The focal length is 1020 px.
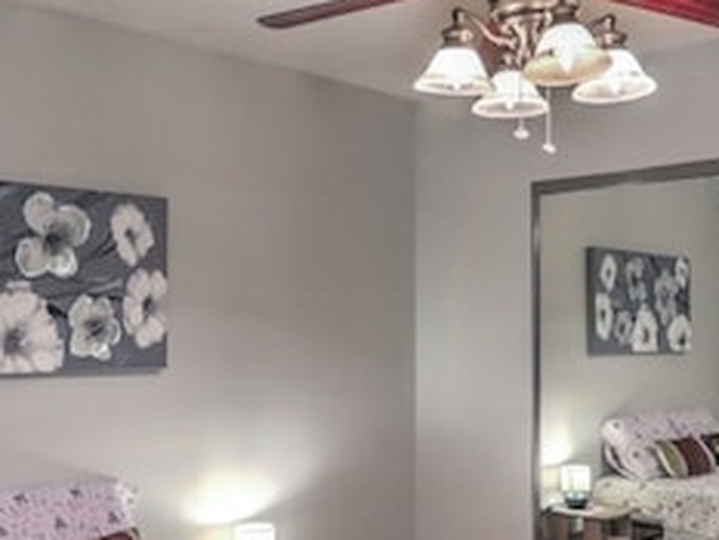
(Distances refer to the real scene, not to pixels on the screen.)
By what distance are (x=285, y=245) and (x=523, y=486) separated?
5.00 ft

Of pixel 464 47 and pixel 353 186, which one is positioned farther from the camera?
pixel 353 186

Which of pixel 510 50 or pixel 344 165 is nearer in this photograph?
pixel 510 50

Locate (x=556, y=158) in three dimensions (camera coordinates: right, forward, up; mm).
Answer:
(862, 4549, 480)

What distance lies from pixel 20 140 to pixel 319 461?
6.28 feet

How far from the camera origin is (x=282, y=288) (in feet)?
14.5

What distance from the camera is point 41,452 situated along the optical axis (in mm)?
3511

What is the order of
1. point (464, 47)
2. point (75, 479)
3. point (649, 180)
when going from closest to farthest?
1. point (464, 47)
2. point (75, 479)
3. point (649, 180)

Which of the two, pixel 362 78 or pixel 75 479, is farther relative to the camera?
pixel 362 78

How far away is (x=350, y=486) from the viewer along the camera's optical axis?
4643 millimetres

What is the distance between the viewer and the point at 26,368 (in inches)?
135

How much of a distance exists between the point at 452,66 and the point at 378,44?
1.76m

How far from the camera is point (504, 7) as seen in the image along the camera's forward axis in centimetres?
236

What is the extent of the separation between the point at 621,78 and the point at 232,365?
2.31m

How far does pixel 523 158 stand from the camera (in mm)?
4659

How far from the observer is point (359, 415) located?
15.4 ft

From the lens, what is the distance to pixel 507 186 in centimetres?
471

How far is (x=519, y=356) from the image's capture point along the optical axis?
4.63 m

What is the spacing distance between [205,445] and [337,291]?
100 cm

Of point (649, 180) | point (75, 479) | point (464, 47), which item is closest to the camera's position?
point (464, 47)

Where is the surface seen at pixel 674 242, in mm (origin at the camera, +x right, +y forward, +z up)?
(1283, 4232, 106)

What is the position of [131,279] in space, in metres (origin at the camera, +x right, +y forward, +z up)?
(-0.86, 3.77, -0.04)

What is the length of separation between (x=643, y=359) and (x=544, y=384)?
1.50 ft
